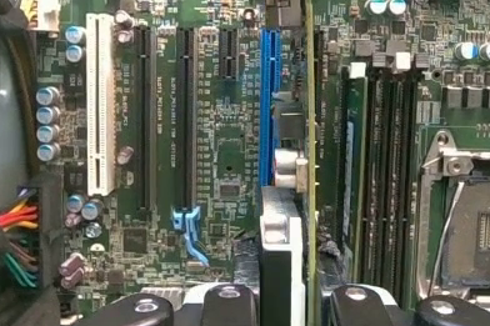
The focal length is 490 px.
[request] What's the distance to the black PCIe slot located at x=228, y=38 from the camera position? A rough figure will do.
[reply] 23 centimetres
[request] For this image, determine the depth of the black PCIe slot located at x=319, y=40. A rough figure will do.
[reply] 24 centimetres
